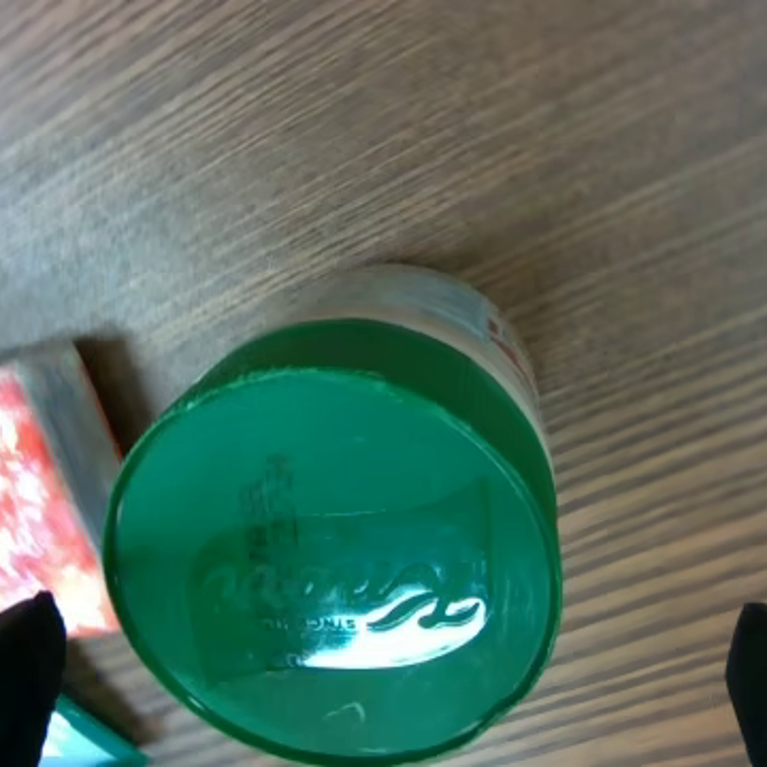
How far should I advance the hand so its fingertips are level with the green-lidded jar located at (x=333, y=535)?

0.6 cm

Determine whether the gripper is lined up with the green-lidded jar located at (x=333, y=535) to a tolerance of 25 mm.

yep

